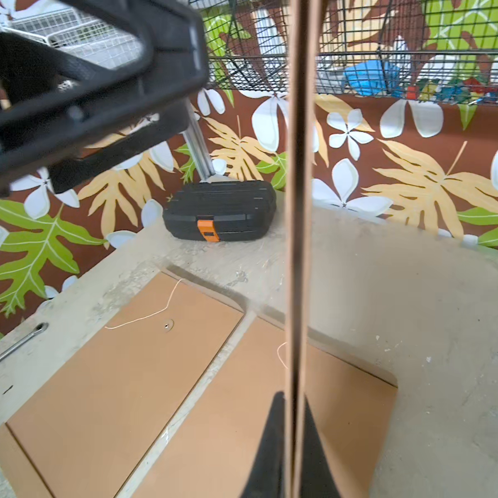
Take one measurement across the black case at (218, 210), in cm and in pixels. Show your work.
True size ≈ 14.4 cm
Edge pixels: (218, 182), (220, 241)
Size in pixels = √((220 - 218)² + (241 - 182)²) = 59 px
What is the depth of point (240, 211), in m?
0.59
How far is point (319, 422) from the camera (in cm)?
35.8
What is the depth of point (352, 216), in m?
0.62
